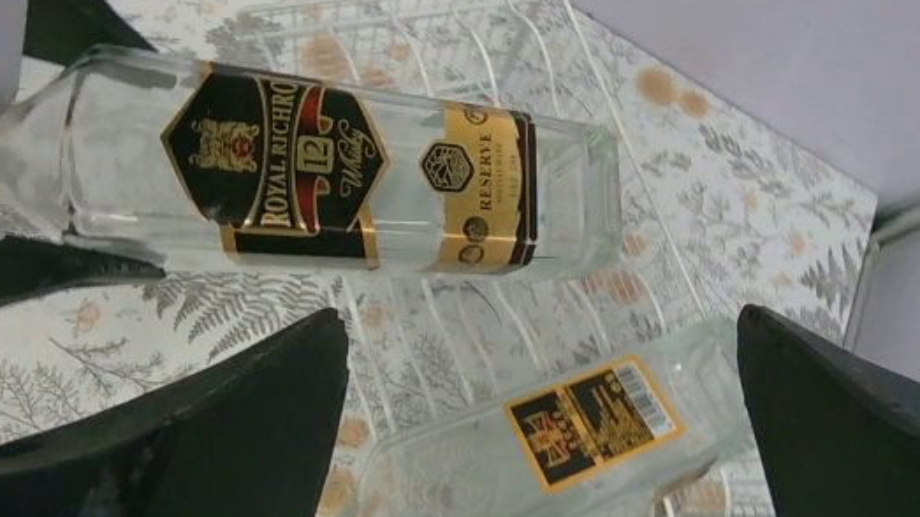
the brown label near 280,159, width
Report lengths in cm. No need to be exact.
7
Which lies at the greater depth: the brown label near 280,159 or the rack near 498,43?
rack
